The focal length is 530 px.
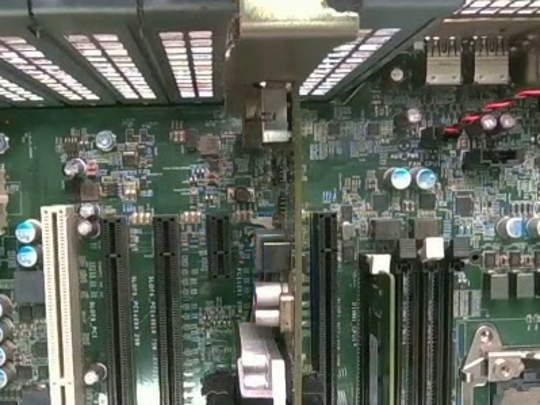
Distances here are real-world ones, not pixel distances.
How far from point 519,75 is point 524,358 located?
4.43 inches

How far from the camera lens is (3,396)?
0.201m

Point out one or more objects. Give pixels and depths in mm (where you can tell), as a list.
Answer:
- green motherboard (190, 182): 209 mm
- gpu (275, 305)

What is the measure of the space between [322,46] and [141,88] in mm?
86

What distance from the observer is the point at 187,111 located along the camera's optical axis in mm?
209

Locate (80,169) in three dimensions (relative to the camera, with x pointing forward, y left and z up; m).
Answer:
(0.201, 0.073, 0.013)

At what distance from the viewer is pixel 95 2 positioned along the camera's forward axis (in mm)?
100

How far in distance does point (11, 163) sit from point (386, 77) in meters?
0.148

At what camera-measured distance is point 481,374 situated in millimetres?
221

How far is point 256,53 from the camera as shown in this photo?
11.0 cm

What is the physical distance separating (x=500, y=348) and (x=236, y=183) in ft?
0.419

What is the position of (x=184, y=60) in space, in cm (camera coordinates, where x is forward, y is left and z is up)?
(14.1, 2.3, 3.7)

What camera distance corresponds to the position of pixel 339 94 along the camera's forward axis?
204 mm

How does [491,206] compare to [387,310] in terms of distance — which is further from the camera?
[491,206]

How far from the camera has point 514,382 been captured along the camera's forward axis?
0.222 metres

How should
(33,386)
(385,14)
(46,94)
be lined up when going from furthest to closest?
(33,386)
(46,94)
(385,14)

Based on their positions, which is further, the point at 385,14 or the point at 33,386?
the point at 33,386

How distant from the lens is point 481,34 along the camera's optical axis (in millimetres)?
200
